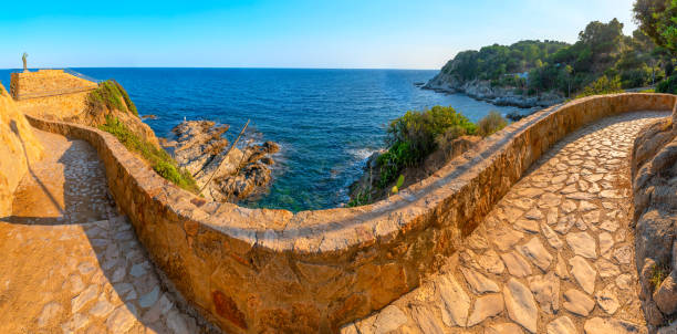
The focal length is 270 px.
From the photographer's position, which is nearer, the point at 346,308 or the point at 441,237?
the point at 346,308

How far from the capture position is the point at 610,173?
4.26 metres

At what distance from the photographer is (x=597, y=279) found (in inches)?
98.7

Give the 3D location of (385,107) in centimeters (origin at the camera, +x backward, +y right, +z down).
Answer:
(-5016, 865, -1089)

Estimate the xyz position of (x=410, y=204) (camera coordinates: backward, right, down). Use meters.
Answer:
(-2.61, 0.69, 0.35)

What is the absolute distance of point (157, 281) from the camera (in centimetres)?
305

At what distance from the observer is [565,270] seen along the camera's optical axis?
2.64 meters

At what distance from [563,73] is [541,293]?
51720 millimetres

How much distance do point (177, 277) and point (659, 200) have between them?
16.5ft

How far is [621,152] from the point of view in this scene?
16.3 ft

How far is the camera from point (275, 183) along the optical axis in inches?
709

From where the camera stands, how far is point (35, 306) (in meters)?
2.66

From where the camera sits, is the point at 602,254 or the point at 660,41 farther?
the point at 660,41

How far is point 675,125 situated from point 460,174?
3.20 m

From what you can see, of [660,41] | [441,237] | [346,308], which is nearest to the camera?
[346,308]

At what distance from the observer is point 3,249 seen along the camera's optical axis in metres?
3.35

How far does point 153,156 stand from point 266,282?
39.2 ft

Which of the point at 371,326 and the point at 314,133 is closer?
the point at 371,326

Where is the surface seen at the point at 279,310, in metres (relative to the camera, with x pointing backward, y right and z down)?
(-2.23, -0.49, 1.17)

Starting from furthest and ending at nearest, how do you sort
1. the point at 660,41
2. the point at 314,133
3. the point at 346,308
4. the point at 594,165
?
the point at 314,133 > the point at 660,41 > the point at 594,165 > the point at 346,308

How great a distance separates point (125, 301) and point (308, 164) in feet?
62.1

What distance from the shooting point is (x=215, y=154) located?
22.4 meters

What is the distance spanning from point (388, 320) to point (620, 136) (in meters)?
6.87
